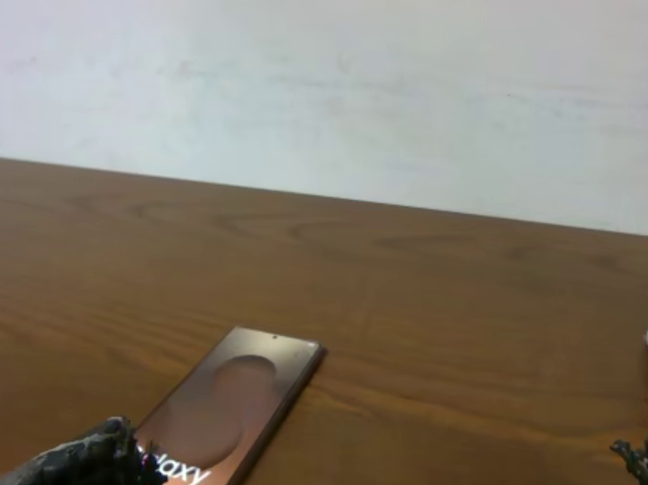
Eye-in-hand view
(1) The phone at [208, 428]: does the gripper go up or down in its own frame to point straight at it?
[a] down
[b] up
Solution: a
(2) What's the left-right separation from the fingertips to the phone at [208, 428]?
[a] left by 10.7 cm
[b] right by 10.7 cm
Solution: a
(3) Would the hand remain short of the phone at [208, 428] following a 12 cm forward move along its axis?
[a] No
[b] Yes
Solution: b
